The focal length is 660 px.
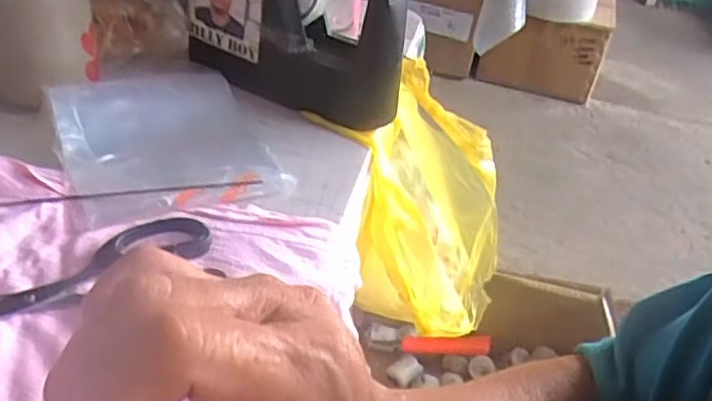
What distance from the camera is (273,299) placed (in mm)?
180

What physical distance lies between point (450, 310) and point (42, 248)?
29.1cm

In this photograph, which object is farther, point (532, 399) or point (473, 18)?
point (473, 18)

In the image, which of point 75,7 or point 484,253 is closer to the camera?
point 75,7

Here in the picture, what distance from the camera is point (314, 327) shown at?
0.570 feet

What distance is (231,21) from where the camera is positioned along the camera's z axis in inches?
19.97

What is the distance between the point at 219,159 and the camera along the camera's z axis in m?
0.444

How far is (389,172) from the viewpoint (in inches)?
19.18

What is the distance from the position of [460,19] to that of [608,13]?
43.5 cm

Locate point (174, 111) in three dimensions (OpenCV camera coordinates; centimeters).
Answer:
(-12.9, -6.3, 47.1)

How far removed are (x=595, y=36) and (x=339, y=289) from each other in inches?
70.88

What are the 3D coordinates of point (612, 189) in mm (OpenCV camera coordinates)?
(661, -29, 1709)

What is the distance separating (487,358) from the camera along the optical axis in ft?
3.015

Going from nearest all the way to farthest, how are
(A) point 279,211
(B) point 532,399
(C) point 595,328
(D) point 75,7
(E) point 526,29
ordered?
1. (B) point 532,399
2. (A) point 279,211
3. (D) point 75,7
4. (C) point 595,328
5. (E) point 526,29

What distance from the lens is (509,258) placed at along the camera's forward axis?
4.862 ft

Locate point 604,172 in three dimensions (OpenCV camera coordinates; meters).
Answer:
(0.666, -0.075, 1.777)

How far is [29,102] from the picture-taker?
477 mm

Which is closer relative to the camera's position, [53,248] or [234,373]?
[234,373]

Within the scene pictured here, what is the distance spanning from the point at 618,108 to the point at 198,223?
193.7cm

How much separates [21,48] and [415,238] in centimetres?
30.7

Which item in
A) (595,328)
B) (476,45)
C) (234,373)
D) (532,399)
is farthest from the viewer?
(476,45)

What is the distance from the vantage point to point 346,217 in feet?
1.376

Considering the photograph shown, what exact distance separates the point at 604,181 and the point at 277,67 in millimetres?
1421
